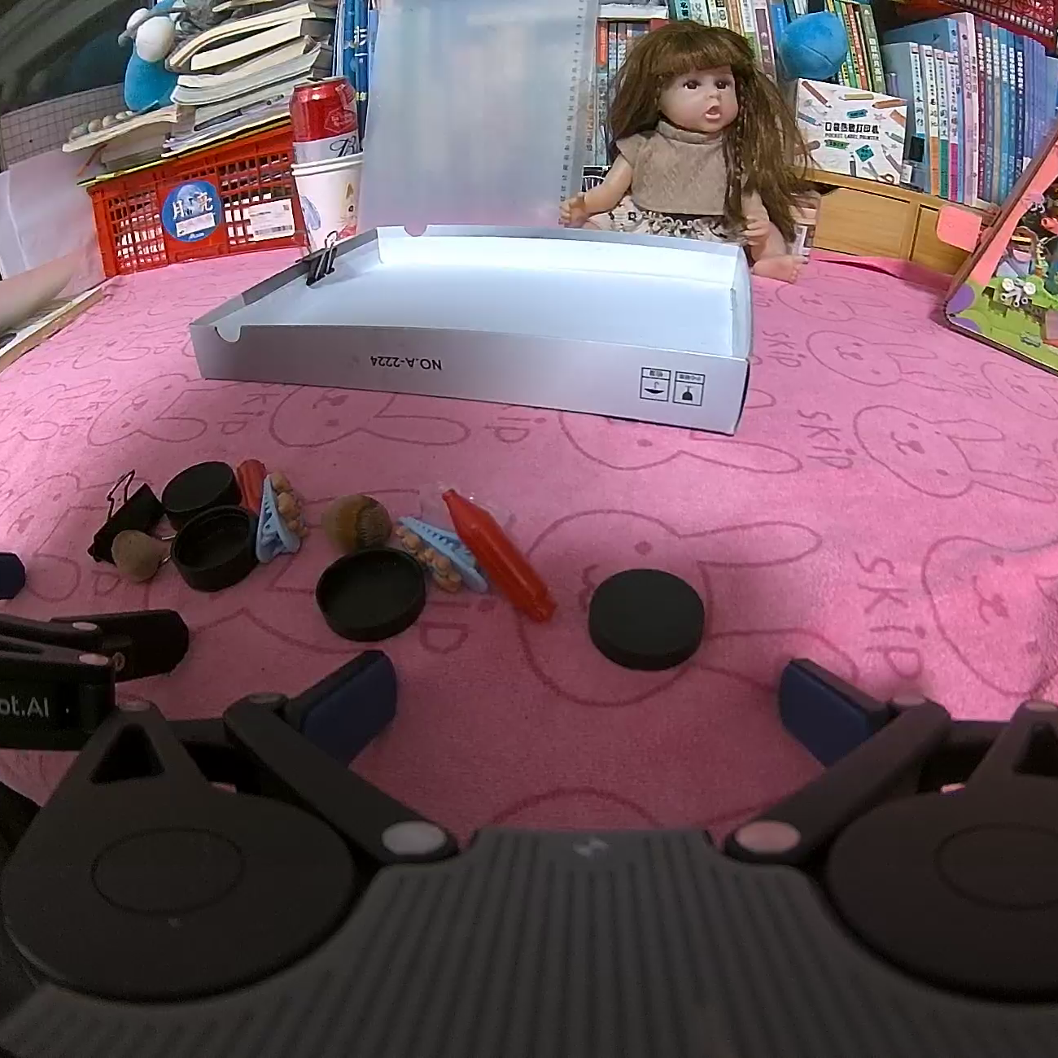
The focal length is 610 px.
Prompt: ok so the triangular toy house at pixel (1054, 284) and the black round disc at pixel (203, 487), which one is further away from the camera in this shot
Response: Probably the triangular toy house.

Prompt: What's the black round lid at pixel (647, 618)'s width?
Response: That'd be about 0.033 metres.

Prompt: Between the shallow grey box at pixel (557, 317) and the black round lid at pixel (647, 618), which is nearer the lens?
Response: The black round lid, I think.

